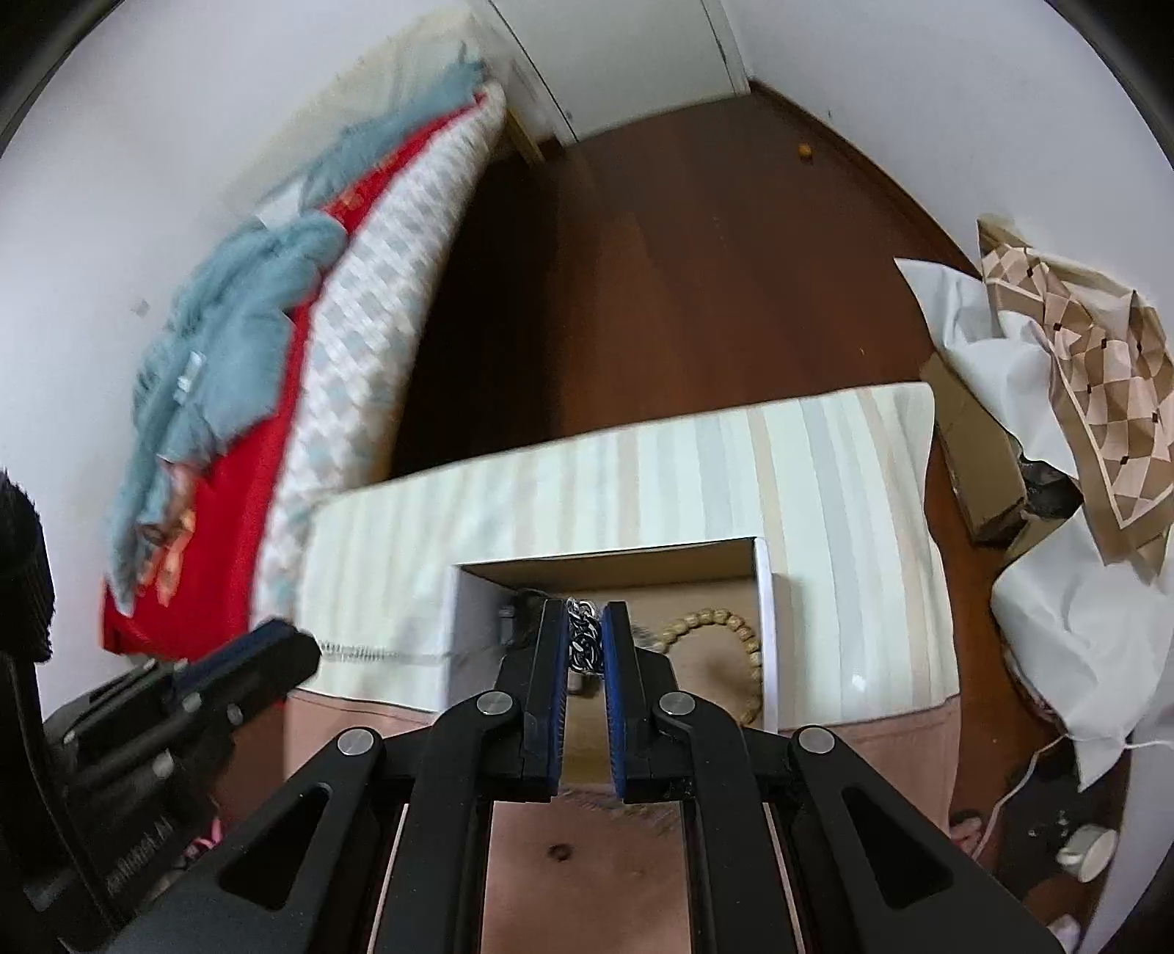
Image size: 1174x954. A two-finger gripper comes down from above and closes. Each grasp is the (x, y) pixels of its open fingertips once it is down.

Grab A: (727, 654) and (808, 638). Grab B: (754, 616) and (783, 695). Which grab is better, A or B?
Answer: A

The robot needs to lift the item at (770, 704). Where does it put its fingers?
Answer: [[741, 658], [795, 651]]

